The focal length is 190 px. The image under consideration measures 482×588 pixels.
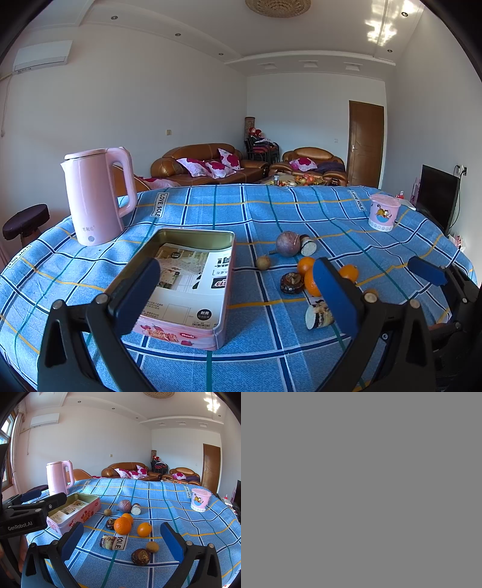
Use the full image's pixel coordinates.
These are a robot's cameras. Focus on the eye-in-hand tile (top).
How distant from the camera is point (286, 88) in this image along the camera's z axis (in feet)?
12.220

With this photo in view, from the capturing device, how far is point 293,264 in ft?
0.995

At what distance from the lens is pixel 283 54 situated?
2.661 m

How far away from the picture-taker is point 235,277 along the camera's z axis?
10.96 inches

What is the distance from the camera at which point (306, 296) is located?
9.12 inches

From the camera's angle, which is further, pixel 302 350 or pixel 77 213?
pixel 77 213

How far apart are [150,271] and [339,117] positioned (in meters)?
4.562

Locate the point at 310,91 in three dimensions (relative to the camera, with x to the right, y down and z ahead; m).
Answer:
(1.770, -2.689, 3.476)

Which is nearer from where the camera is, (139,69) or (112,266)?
(112,266)

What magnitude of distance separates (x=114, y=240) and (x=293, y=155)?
12.886ft

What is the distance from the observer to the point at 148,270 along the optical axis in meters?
0.089

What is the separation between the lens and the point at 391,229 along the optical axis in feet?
1.262

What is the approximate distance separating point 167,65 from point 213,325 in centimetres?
327.6

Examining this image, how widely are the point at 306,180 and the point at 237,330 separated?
6.759ft

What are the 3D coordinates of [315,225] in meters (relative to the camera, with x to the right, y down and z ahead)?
(0.201, 0.048, 0.432)

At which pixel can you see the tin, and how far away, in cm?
[193, 283], 25.9 cm

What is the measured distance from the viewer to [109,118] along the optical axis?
1.718 metres

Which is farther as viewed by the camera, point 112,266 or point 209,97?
point 209,97
